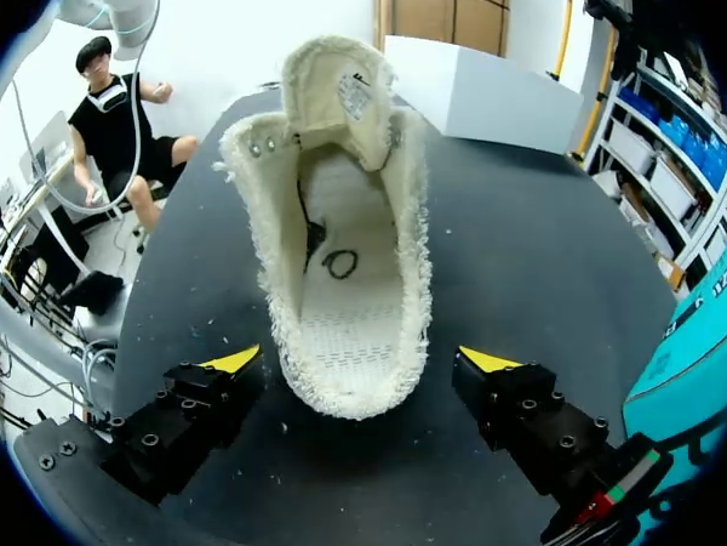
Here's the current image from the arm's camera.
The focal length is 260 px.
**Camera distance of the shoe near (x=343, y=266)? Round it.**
About 16cm.

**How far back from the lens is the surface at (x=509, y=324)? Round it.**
About 15cm.

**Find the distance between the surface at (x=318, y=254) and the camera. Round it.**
About 17cm.

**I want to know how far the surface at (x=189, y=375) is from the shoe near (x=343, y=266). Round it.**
About 11cm.

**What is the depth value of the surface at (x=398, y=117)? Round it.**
About 11cm.

